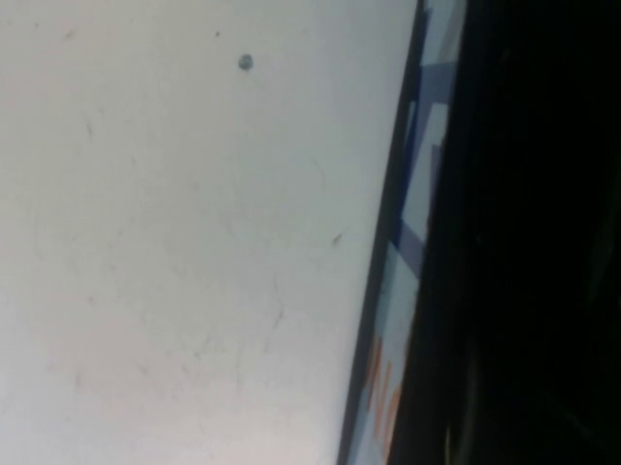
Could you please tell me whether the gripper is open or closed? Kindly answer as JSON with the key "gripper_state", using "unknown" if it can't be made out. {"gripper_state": "unknown"}
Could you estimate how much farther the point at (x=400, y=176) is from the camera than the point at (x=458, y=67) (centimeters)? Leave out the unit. 3.2
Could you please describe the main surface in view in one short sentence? It is a pale, whitish surface with small dark specks and scuff marks.
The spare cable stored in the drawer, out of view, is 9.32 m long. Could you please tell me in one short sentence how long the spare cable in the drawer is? The spare cable in the drawer is 9.32 m long.
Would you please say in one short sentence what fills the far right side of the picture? It is a very dark, nearly black area whose contents can't be made out clearly.
